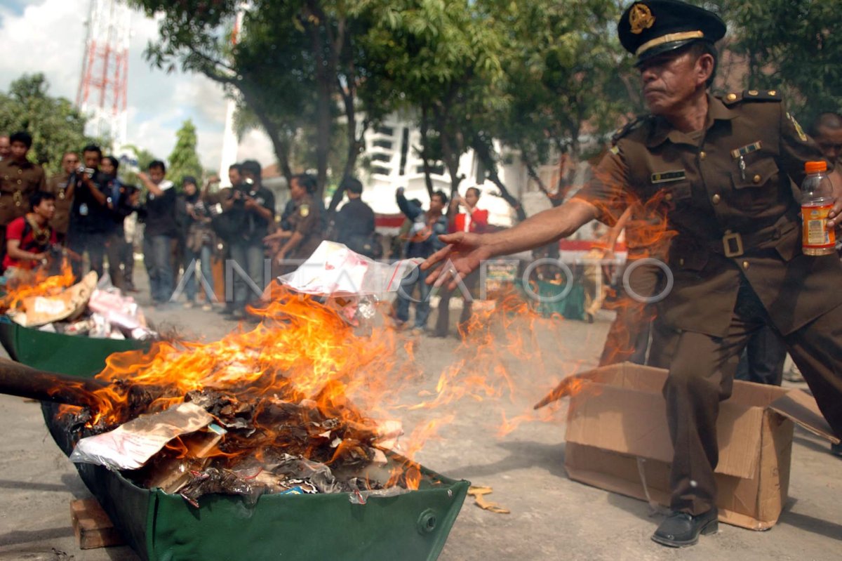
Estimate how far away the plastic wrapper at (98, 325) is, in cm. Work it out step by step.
Opposite edges: (98, 314), (98, 337)
Actual size ≈ 18.9 cm
Size in pixels = 337 − 314 = 23 px
Focal length ≈ 730 px
Distance from the camera = focal length × actual size ÷ size in pixels = 730 × 18.9 ÷ 23 = 599.9 cm
